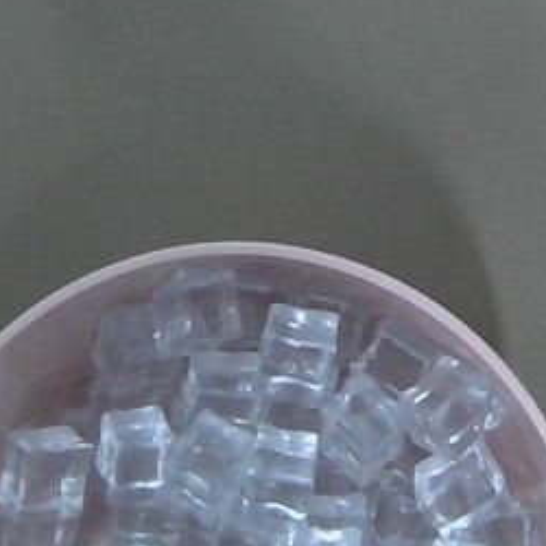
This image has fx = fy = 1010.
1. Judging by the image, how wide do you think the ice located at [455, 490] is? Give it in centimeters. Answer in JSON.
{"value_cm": 2.8}
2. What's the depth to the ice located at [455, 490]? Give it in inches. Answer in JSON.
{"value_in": 12.2}
